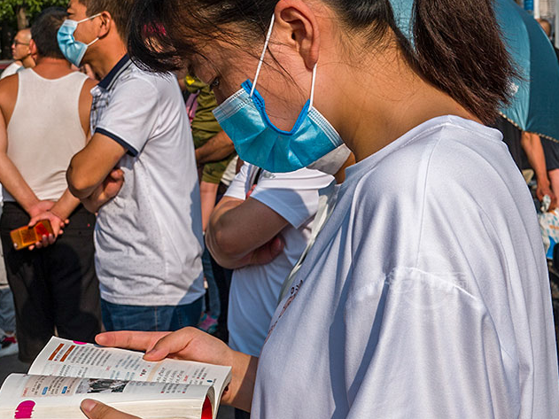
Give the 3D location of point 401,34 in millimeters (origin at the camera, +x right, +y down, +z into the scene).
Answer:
(185, -266, 1508)

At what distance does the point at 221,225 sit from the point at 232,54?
1.42m

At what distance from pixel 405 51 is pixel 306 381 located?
514mm

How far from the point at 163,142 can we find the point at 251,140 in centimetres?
229

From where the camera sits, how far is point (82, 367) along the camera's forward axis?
1852 millimetres

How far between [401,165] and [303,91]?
0.30 m

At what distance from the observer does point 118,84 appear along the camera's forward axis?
390 cm

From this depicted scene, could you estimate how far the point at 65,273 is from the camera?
504cm

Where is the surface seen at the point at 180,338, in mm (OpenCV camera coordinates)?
(-201, 261, 2008)

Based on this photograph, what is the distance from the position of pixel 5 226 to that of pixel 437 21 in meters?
4.18

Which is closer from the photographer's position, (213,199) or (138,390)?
(138,390)

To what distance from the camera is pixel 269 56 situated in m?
1.56

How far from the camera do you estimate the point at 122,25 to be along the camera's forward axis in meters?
4.38

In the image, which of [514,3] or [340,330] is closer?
[340,330]

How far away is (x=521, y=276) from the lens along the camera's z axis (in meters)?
1.36

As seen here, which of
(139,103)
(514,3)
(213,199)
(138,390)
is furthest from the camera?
(213,199)

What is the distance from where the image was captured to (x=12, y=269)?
5171 mm

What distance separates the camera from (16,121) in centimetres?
519

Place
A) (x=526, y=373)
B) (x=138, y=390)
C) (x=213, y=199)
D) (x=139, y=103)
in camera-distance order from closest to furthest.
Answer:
(x=526, y=373), (x=138, y=390), (x=139, y=103), (x=213, y=199)

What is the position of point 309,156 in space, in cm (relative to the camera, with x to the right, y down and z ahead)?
(5, -9, 166)

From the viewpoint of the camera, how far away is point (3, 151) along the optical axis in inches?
206

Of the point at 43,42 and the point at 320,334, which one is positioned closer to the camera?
the point at 320,334

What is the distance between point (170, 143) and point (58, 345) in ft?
6.90
